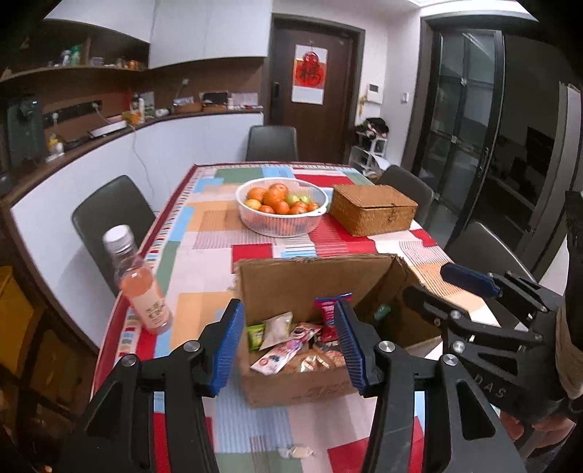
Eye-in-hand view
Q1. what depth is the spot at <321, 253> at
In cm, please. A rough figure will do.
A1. Its depth is about 54 centimetres.

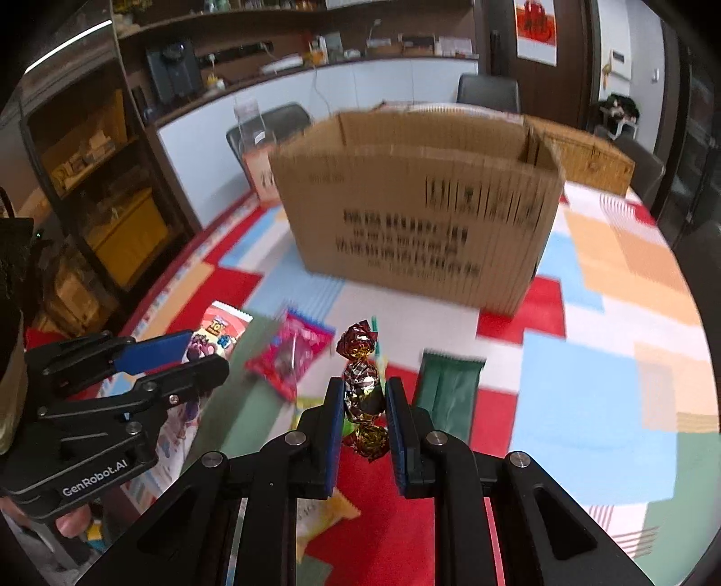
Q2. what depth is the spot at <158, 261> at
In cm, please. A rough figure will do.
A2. Its depth is about 90 centimetres.

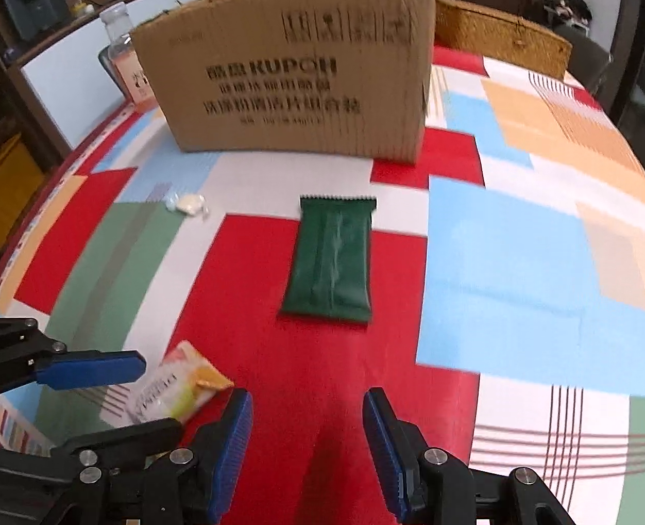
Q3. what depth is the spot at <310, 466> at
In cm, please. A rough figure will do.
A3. Its depth is about 14 centimetres.

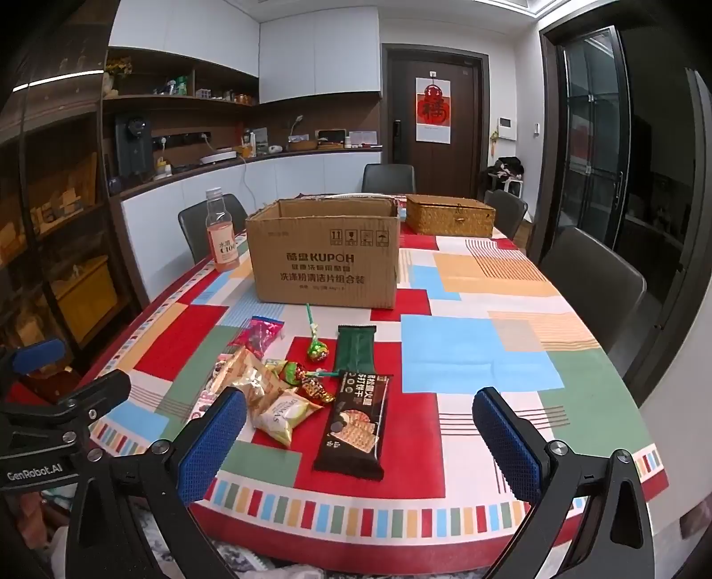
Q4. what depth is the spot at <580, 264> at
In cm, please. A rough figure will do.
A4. Its depth is about 54 centimetres.

